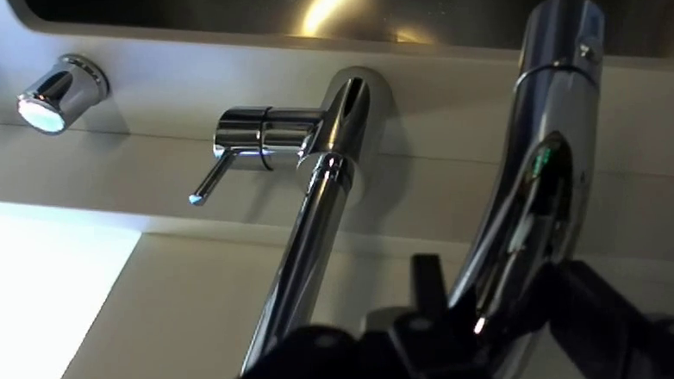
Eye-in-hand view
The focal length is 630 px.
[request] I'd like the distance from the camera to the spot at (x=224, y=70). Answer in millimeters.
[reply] 540mm
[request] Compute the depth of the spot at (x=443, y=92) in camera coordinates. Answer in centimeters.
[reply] 51.5cm
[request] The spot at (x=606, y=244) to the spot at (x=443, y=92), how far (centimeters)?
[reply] 17.7cm
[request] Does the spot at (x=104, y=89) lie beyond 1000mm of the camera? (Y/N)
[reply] N
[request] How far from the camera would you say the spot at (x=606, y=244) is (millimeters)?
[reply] 480mm
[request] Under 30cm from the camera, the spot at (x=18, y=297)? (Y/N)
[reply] N
